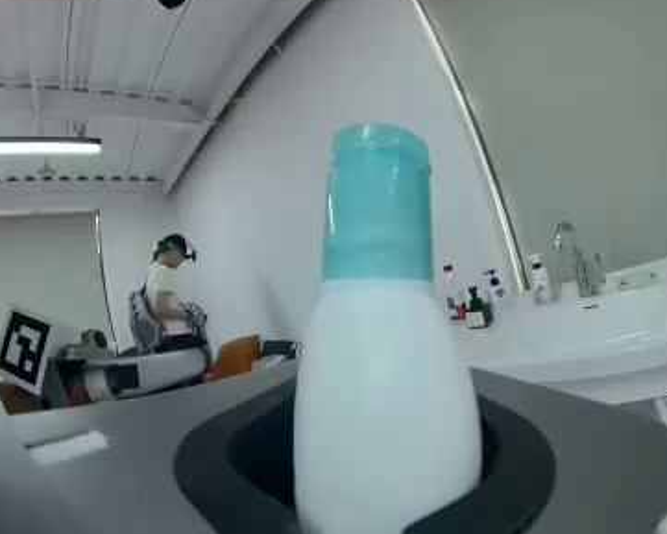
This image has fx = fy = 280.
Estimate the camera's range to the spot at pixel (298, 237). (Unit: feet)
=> 5.7 ft
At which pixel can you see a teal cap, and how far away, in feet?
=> (379, 207), 0.2 ft
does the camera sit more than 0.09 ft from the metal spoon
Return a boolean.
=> I don't see the metal spoon anywhere in the frame.
